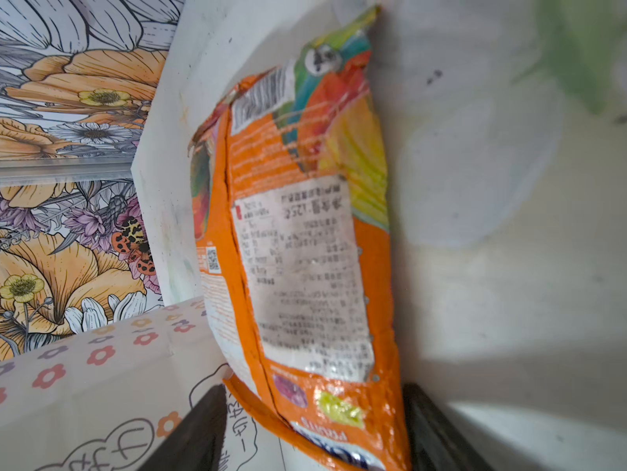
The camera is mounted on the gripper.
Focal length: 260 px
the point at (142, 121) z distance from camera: 47.4 centimeters
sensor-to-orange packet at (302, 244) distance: 8.2 centimeters
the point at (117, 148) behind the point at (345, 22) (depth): 50.6 centimeters
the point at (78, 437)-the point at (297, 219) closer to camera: The point at (297, 219)
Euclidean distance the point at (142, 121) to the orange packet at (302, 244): 52.7 centimeters
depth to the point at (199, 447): 6.8 centimeters
